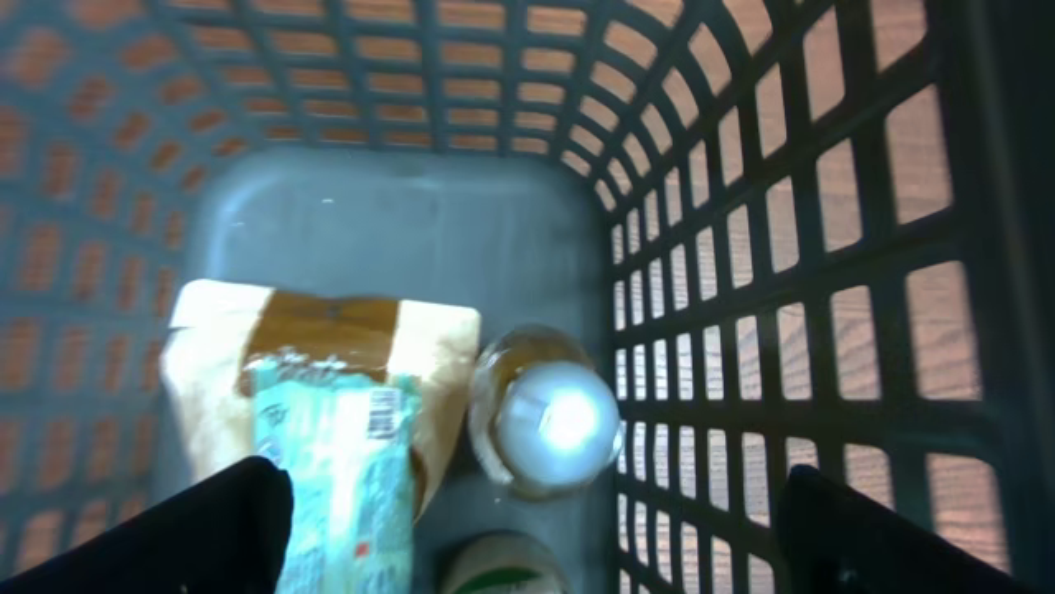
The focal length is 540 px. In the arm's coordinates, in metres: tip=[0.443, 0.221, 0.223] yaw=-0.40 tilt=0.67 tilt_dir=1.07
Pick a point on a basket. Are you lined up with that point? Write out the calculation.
Basket: at (701, 180)
Where the gripper would land if lowered vertically: (510, 465)
Error right in the picture: about 0.074 m
Error up in the picture: about 0.101 m
Picture right, in the arm's axes = (cos(yaw), sin(yaw)) = (cos(-0.40), sin(-0.40)) = (0.921, -0.389)
Picture up, in the arm's axes = (-sin(yaw), cos(yaw)) = (0.389, 0.921)
Move = error right * picture right + error up * picture up = 0.074 * (0.921, -0.389) + 0.101 * (0.389, 0.921) = (0.107, 0.064) m
New position = tip + move = (0.443, 0.221) + (0.107, 0.064) = (0.550, 0.285) m
Distance to move = sqrt(0.107^2 + 0.064^2) = 0.125 m
Lined up (within 0.02 m)? 0.125 >= 0.02, so no
